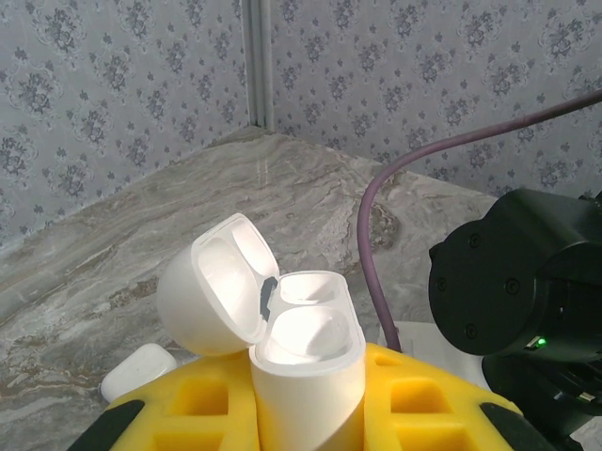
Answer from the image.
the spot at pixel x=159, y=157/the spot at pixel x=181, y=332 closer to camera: The spot at pixel x=181, y=332
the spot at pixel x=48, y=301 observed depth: 406 mm
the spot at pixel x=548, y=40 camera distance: 528 mm
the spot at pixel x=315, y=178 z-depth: 637 mm
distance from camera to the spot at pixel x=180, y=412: 63 mm
